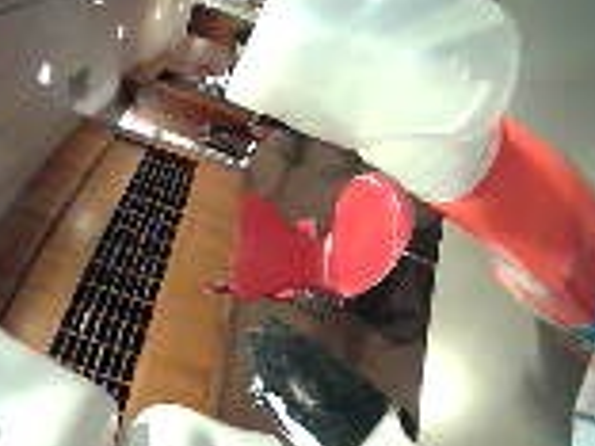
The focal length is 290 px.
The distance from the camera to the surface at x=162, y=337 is 256.2 centimetres.
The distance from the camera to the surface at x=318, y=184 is 228.9 centimetres.
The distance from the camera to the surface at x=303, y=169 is 265.0 centimetres.
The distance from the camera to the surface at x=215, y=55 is 544.5 centimetres.
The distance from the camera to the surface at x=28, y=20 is 164.0 centimetres.
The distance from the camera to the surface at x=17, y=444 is 9.9 centimetres.
